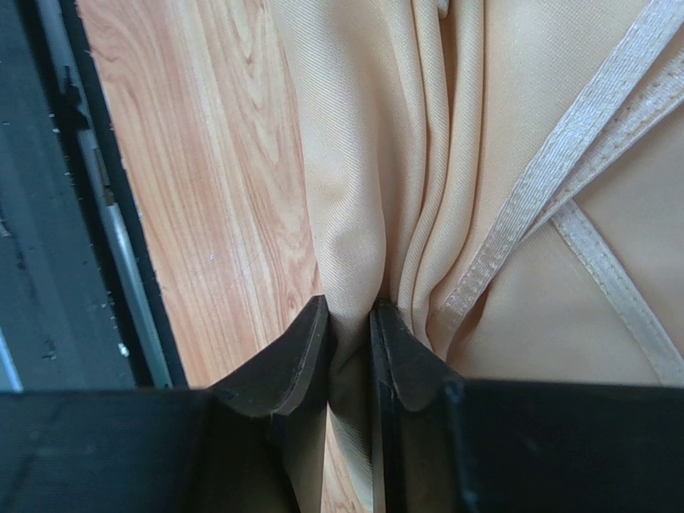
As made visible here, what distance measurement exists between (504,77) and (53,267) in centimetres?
24.1

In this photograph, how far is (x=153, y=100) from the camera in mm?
184

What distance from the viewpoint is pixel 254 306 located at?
0.616 ft

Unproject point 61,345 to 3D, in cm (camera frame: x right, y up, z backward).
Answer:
(-16.0, -5.1, -26.3)

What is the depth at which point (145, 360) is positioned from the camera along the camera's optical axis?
244 mm

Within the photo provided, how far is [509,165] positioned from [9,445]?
4.74 inches

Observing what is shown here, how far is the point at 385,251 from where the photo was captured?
0.132 metres

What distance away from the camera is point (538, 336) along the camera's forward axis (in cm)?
13.3

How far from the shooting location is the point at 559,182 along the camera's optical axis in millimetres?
117

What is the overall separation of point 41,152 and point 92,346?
10.4cm

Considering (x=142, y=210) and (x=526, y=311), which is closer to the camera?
(x=526, y=311)

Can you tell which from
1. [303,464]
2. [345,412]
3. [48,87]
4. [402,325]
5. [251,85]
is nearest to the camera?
[303,464]

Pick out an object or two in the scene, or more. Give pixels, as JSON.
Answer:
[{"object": "stitched hem bands", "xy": [562, 149]}]

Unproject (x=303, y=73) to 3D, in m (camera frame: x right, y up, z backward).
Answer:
(-0.010, 0.049, -0.122)

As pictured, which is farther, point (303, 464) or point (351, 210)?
point (351, 210)

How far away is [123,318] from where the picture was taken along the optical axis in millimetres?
239

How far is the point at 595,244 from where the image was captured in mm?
118

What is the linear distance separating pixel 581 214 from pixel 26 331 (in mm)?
303
